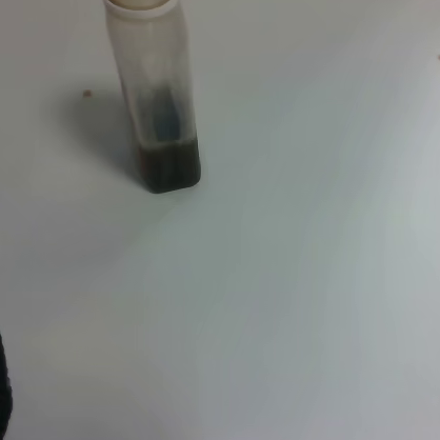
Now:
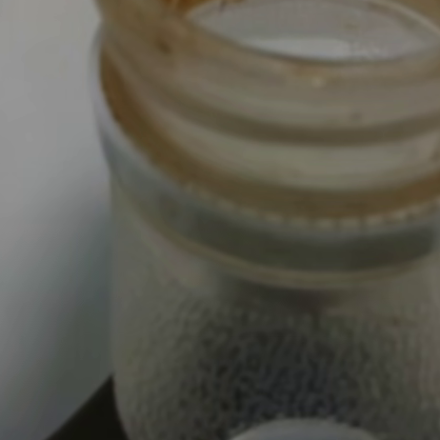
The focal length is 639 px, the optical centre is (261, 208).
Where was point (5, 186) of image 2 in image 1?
out of view
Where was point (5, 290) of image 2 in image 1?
out of view
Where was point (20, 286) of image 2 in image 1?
out of view
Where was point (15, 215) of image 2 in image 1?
out of view
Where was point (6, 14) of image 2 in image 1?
out of view
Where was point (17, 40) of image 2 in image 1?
out of view
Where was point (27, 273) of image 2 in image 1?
out of view
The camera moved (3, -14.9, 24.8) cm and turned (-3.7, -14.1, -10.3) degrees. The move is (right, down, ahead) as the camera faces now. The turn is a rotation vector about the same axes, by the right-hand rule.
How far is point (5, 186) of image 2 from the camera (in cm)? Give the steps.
In image 1: out of view, so can't triangulate
Depth by eye ~ 26.5 cm
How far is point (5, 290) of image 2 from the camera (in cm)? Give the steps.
In image 1: out of view, so can't triangulate
Depth by eye ~ 24.0 cm
